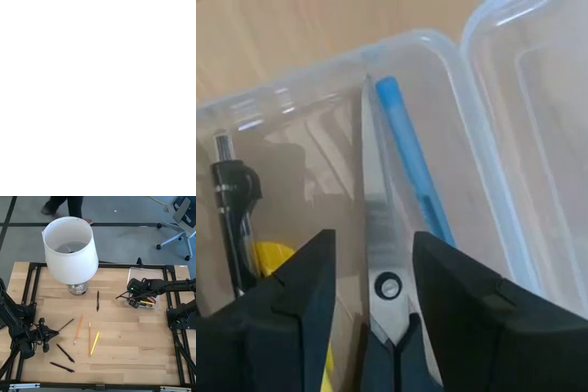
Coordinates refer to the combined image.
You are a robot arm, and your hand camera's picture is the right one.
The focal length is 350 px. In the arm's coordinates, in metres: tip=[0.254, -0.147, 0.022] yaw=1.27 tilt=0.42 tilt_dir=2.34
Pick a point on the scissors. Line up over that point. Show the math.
Scissors: at (378, 230)
Spot straight below the gripper: (352, 243)
Gap right in the image ≈ 0.010 m
Gap up in the image ≈ 0.005 m
Image right, in the arm's axes = (cos(yaw), sin(yaw)) = (cos(1.27), sin(1.27)) = (0.296, 0.955)
Image up, in the arm's axes = (-sin(yaw), cos(yaw)) = (-0.955, 0.296)
Move = gap right × image right + gap up × image up = 0.010 × (0.296, 0.955) + 0.005 × (-0.955, 0.296) = (-0.002, 0.011) m
Target = tip + move = (0.254, -0.147) + (-0.002, 0.011) = (0.252, -0.136) m
Length of the move = √((-0.002)² + 0.011²) = 0.011 m
Lined up before moving (within 0.02 m)? 0.011 < 0.02, so yes
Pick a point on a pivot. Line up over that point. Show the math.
Pivot: at (386, 285)
Spot straight below the gripper: (352, 243)
Gap right in the image ≈ 0.014 m
Gap up in the image ≈ -0.017 m
Image right, in the arm's axes = (cos(yaw), sin(yaw)) = (cos(1.27), sin(1.27)) = (0.296, 0.955)
Image up, in the arm's axes = (-sin(yaw), cos(yaw)) = (-0.955, 0.296)
Move = gap right × image right + gap up × image up = 0.014 × (0.296, 0.955) + (-0.017) × (-0.955, 0.296) = (0.020, 0.008) m
Target = tip + move = (0.254, -0.147) + (0.020, 0.008) = (0.274, -0.139) m
Length of the move = √(0.020² + 0.008²) = 0.022 m
Lined up before moving (within 0.02 m)? 0.022 ≥ 0.02, so no
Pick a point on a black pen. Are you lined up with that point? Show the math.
Black pen: at (232, 219)
Spot straight below the gripper: (352, 243)
Gap right in the image ≈ -0.045 m
Gap up in the image ≈ 0.011 m
Image right, in the arm's axes = (cos(yaw), sin(yaw)) = (cos(1.27), sin(1.27)) = (0.296, 0.955)
Image up, in the arm's axes = (-sin(yaw), cos(yaw)) = (-0.955, 0.296)
Move = gap right × image right + gap up × image up = -0.045 × (0.296, 0.955) + 0.011 × (-0.955, 0.296) = (-0.024, -0.040) m
Target = tip + move = (0.254, -0.147) + (-0.024, -0.040) = (0.230, -0.187) m
Length of the move = √((-0.024)² + (-0.040)²) = 0.047 m
Lined up (within 0.02 m)? 0.047 ≥ 0.02, so no
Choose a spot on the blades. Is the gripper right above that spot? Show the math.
Blades: at (370, 163)
Spot straight below the gripper: (352, 243)
Gap right in the image ≈ 0.007 m
Gap up in the image ≈ 0.031 m
Image right, in the arm's axes = (cos(yaw), sin(yaw)) = (cos(1.27), sin(1.27)) = (0.296, 0.955)
Image up, in the arm's axes = (-sin(yaw), cos(yaw)) = (-0.955, 0.296)
Move = gap right × image right + gap up × image up = 0.007 × (0.296, 0.955) + 0.031 × (-0.955, 0.296) = (-0.028, 0.016) m
Target = tip + move = (0.254, -0.147) + (-0.028, 0.016) = (0.226, -0.131) m
Length of the move = √((-0.028)² + 0.016²) = 0.032 m
Lined up (within 0.02 m)? 0.032 ≥ 0.02, so no
